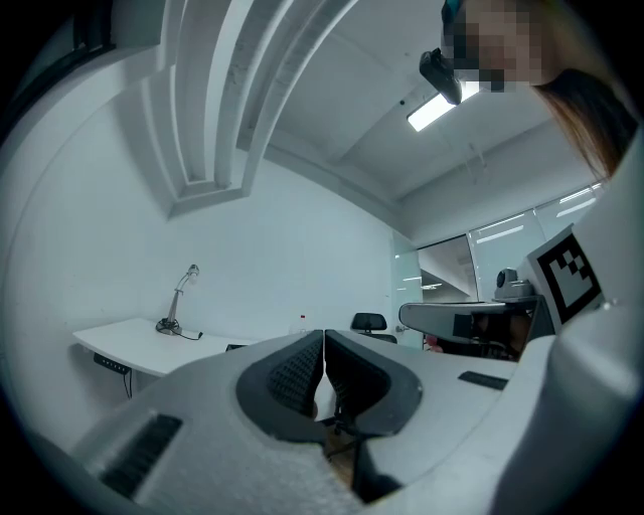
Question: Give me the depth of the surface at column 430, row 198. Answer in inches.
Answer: 98.4 inches.

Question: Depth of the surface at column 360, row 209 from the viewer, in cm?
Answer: 200.1 centimetres.

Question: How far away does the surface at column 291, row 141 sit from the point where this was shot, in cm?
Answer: 182.4 centimetres.

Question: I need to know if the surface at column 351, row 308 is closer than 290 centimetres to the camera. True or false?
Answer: True.

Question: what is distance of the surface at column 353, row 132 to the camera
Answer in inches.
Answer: 66.6 inches.

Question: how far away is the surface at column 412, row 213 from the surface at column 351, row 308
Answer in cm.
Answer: 244.4 centimetres.

